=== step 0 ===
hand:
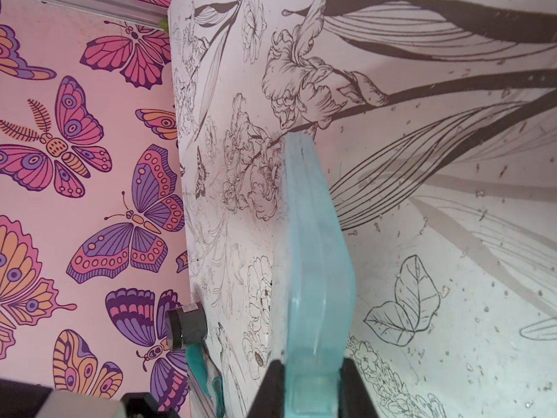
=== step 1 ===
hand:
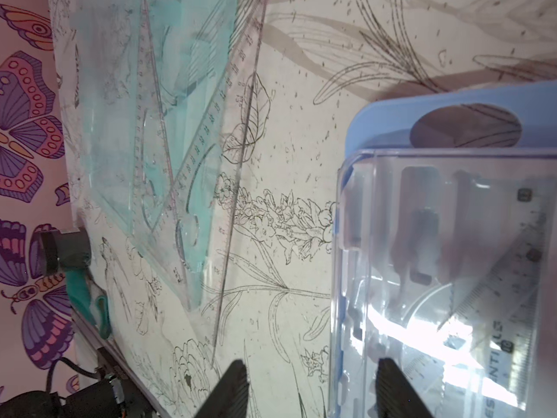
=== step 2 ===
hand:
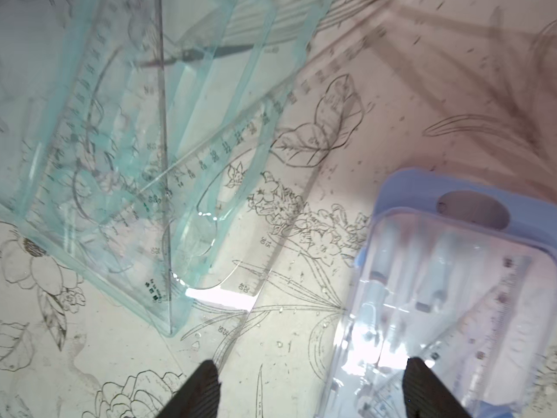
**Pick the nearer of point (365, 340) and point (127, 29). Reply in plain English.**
Point (365, 340) is nearer the lens.

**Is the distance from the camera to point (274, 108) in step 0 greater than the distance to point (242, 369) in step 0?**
No.

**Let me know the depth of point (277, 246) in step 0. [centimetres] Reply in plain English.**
About 29.6cm from the camera.

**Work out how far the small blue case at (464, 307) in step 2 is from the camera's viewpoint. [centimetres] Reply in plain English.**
I'd say 15.3cm.

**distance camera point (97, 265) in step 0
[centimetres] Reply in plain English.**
The depth is 64.5cm.

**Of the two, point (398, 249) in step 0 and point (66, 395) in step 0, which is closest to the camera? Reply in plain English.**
Point (66, 395) in step 0 is closer to the camera.

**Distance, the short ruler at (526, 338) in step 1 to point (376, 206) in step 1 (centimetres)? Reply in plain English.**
Roughly 6.9cm in a straight line.

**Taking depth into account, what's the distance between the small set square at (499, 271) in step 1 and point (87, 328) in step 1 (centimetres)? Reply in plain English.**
Around 71.9cm.

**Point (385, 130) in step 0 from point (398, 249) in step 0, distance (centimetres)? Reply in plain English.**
My estimate is 6.7cm.

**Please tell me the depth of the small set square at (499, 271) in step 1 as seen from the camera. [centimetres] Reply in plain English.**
Looks like 9.7cm.

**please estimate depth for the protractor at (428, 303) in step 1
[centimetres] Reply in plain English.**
Looks like 11.6cm.

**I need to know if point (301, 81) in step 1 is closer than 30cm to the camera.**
Yes.

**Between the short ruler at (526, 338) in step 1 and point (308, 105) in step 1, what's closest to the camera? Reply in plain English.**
The nearer one is the short ruler at (526, 338) in step 1.

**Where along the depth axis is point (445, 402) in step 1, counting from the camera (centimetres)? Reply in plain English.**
Looks like 11.4cm.

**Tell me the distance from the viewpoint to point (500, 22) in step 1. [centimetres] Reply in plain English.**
It's about 10.2cm away.

